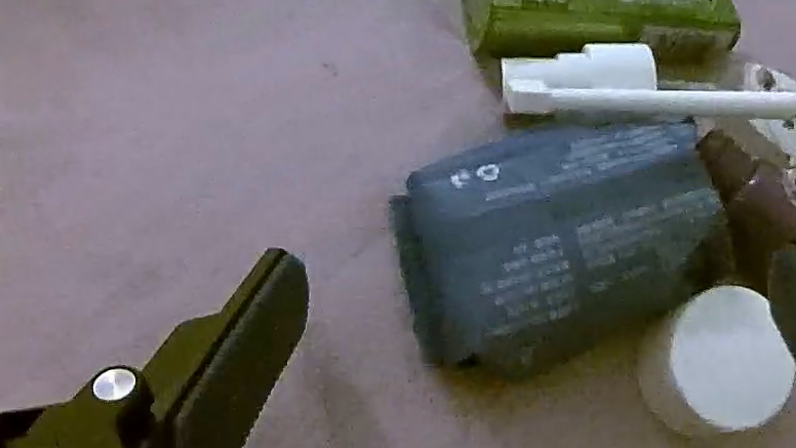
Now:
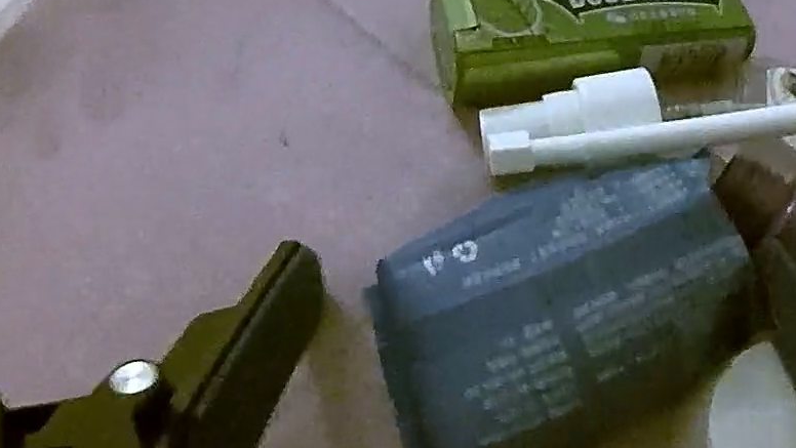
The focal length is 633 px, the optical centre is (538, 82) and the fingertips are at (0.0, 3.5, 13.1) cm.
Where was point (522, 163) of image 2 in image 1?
[538, 106]
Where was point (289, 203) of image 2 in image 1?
[324, 122]
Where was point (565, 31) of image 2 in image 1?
[583, 2]
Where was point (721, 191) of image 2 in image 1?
[702, 152]
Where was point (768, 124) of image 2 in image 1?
[743, 106]
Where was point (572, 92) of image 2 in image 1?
[583, 55]
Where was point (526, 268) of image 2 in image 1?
[540, 190]
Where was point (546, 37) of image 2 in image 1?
[567, 4]
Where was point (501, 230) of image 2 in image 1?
[518, 158]
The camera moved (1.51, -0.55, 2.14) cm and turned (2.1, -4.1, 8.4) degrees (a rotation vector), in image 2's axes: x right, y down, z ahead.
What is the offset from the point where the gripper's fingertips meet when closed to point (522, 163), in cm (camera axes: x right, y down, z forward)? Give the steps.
In image 1: (538, 106)
Lens distortion: small
Corrected for the turn = (538, 106) rotated by (-2.1, 4.1, -8.4) degrees = (588, 126)
Shift in x = 588 - 522 = 66 px
Pixels from centre = 588 - 538 = 50 px
Depth = (focal length · move right - pixels from centre · move ahead) / shift = (633 · 1.51 - 50 · 2.14) / 66 = (955.83 - 107) / 66 = 848.83 / 66 = 12.9 cm
Right of the camera = (x - centre x) · depth / focal length = (522 - 538) · 12.9 / 633 = -0.3 cm
Down from the camera = (y - centre y) · depth / focal length = (163 - 82) · 12.9 / 633 = 1.7 cm
From the fingertips = (right, down, depth) - fingertips = (-0.3, 1.7, 12.9) - (0.0, 3.5, 13.1) = (-0.3, -1.8, -0.2) cm
Between the fingers? maybe
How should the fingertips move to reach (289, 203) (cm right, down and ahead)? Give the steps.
In image 1: (324, 122)
Lens distortion: too large to triangulate
Estimated depth ≈ 12.7 cm
Right of the camera ≈ -5.3 cm
Down from the camera ≈ 2.6 cm
From the fingertips = (right, down, depth) - fingertips = (-5.3, 2.6, 12.7) - (0.0, 3.5, 13.1) = (-5.3, -0.9, -0.4) cm
Between the fingers? no
